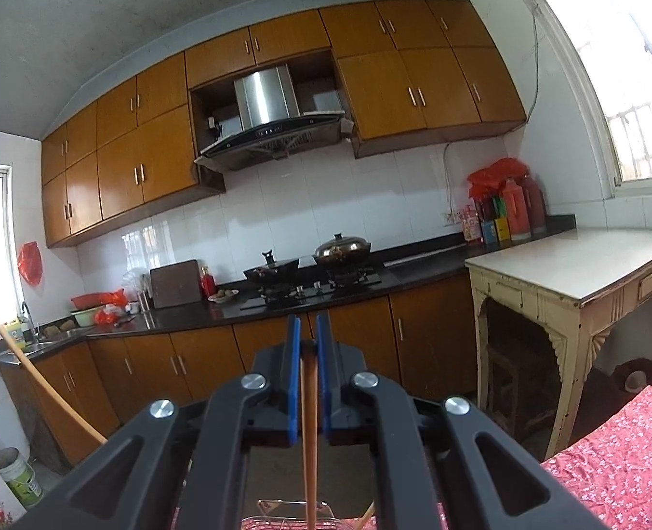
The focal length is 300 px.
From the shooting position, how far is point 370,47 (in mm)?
1349

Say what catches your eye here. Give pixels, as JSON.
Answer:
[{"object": "white bucket", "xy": [18, 477]}, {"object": "red floral tablecloth", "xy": [618, 457]}, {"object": "pale side table", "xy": [584, 274]}]

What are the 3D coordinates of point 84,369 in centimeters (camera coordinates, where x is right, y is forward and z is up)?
(-152.9, 133.6, -70.2)

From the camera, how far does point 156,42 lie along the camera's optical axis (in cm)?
138.1

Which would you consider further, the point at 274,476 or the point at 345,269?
the point at 345,269

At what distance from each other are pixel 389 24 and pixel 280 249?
63.33 inches

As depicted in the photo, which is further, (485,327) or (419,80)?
(419,80)

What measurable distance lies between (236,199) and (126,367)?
131.4 cm

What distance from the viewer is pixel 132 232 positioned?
1924 millimetres

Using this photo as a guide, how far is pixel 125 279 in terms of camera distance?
1.87 meters

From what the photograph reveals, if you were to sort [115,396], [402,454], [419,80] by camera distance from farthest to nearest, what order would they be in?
[115,396] → [419,80] → [402,454]

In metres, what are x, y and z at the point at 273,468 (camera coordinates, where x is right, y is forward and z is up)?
(-0.235, 1.180, -0.996)

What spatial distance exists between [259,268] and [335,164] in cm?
82.3

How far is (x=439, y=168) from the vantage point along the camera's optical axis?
5.838 feet

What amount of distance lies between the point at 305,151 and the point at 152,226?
4.097 feet

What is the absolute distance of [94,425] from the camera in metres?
1.26

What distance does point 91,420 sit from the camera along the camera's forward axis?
1.25m

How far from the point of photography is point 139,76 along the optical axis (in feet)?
4.62
